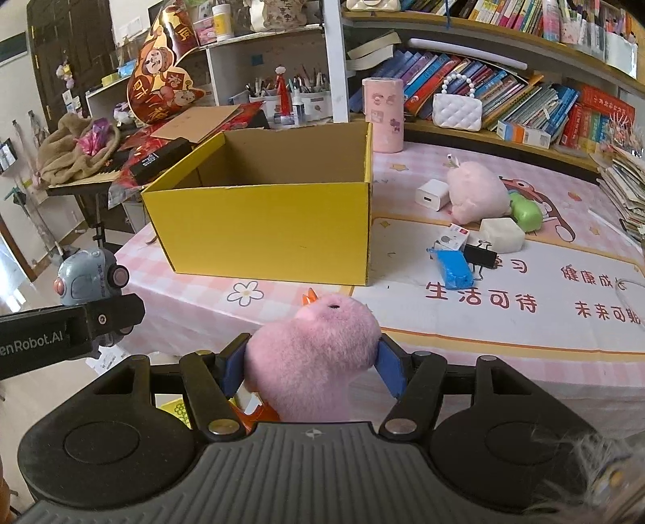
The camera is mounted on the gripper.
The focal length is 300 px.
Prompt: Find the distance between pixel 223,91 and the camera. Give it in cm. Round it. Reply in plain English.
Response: The depth of pixel 223,91 is 85 cm.

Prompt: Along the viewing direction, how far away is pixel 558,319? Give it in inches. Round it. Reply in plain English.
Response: In this image, the depth of pixel 558,319 is roughly 10 in.

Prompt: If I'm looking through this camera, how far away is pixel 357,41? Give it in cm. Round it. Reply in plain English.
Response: Along the camera's viewing axis, pixel 357,41 is 63 cm out.

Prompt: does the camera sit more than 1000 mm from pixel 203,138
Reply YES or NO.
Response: NO

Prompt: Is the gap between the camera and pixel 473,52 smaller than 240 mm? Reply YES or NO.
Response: NO

